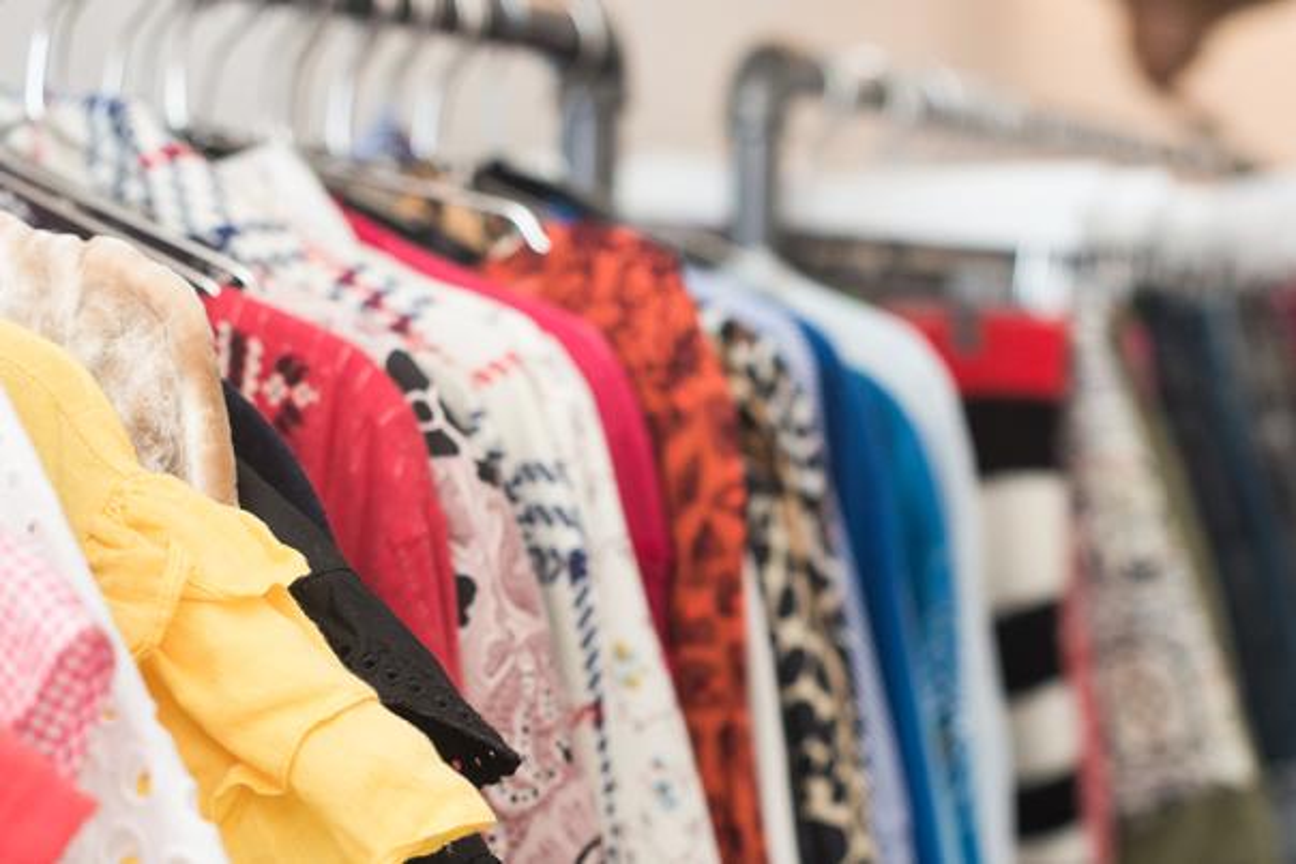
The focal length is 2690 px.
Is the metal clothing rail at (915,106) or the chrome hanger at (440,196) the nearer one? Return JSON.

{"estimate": "chrome hanger"}

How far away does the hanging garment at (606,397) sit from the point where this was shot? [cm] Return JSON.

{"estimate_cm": 204.8}

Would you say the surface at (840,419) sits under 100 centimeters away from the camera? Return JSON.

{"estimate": false}

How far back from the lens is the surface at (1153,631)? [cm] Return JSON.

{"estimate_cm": 291.9}

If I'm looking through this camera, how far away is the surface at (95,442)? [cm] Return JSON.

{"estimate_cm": 162.8}

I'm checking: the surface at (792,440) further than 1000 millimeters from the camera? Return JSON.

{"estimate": true}

